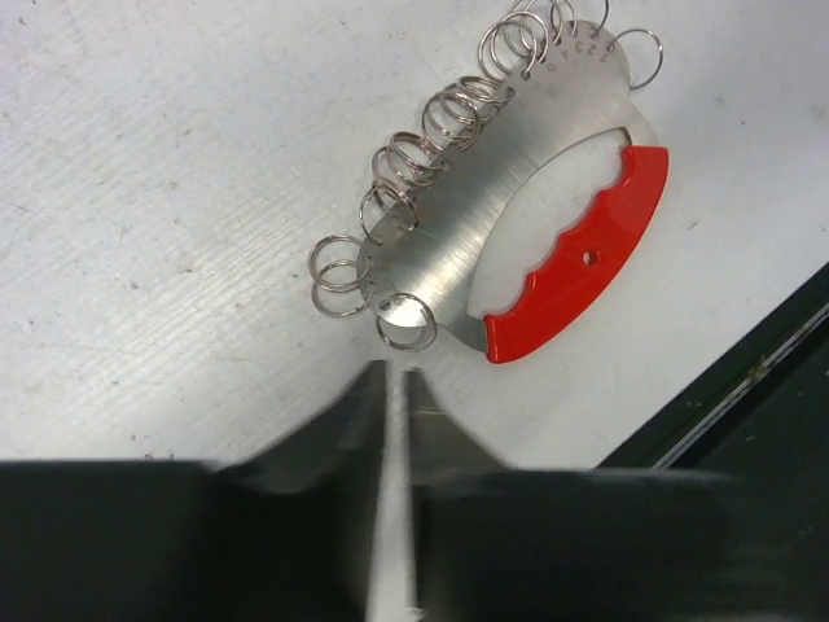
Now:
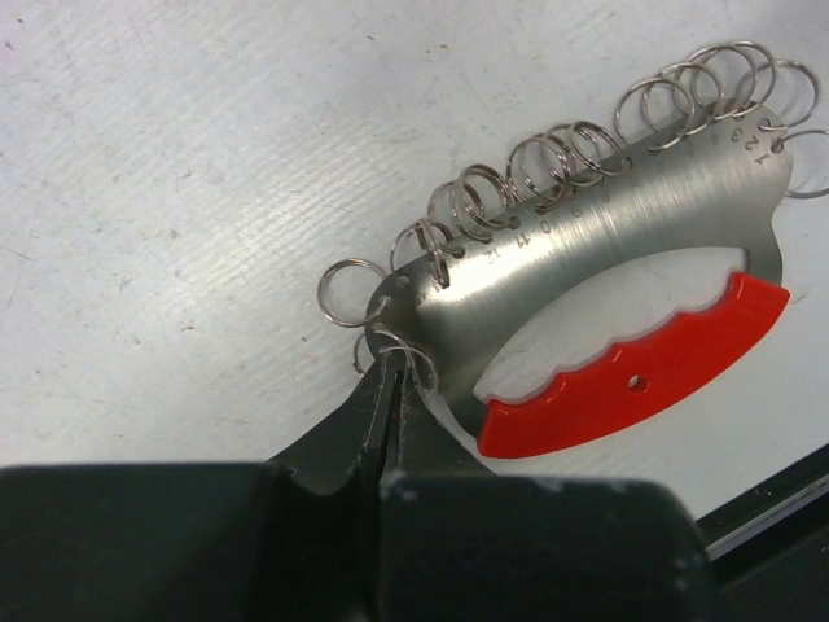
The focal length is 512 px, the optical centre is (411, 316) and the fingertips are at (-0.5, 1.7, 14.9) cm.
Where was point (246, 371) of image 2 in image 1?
[243, 309]
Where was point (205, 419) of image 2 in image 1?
[203, 359]
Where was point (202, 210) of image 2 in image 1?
[200, 163]
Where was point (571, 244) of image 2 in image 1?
[496, 167]
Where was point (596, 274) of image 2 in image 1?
[523, 185]
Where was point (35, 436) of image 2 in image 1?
[24, 389]
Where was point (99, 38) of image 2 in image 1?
[108, 17]
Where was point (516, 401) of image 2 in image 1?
[504, 310]
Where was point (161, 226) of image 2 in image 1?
[161, 178]
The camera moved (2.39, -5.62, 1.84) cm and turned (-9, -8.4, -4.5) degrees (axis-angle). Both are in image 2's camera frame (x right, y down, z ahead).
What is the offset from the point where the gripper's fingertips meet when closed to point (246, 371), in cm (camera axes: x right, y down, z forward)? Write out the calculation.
Same point in image 1: (243, 309)
Lens distortion: small
Without the rotation = (243, 309) rotated by (9, 8.4, 4.5) degrees = (325, 219)
Disparity in y = 219 − 371 = -152 px
Pixels from centre = 219 − 316 = -97 px
Depth = (focal length × move down − pixels from centre × move ahead) / disparity = (512 × (-5.62) − (-97) × 1.84) / (-152) = (-2877.44 − (-178.48)) / (-152) = -2698.96 / (-152) = 17.8 cm
Right of the camera = (x − centre x) × depth / focal length = (246 − 411) × 17.8 / 512 = -5.7 cm
Down from the camera = (y − centre y) × depth / focal length = (371 − 316) × 17.8 / 512 = 1.9 cm
Offset = (right, down, depth) − fingertips = (-5.7, 1.9, 17.8) − (-0.5, 1.7, 14.9) = (-5.2, 0.2, 2.9) cm
Between the fingers? no
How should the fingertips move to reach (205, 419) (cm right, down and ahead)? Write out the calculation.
Same point in image 1: (203, 359)
Lens distortion: small
Without the rotation = (203, 359) rotated by (9, 8.4, 4.5) degrees = (286, 265)
Disparity in y = 265 − 419 = -154 px
Pixels from centre = 265 − 316 = -51 px
Depth = (focal length × move down − pixels from centre × move ahead) / disparity = (512 × (-5.62) − (-51) × 1.84) / (-154) = (-2877.44 − (-93.84)) / (-154) = -2783.6 / (-154) = 18.1 cm
Right of the camera = (x − centre x) × depth / focal length = (205 − 411) × 18.1 / 512 = -7.3 cm
Down from the camera = (y − centre y) × depth / focal length = (419 − 316) × 18.1 / 512 = 3.6 cm
Offset = (right, down, depth) − fingertips = (-7.3, 3.6, 18.1) − (-0.5, 1.7, 14.9) = (-6.8, 1.9, 3.2) cm
Between the fingers? no
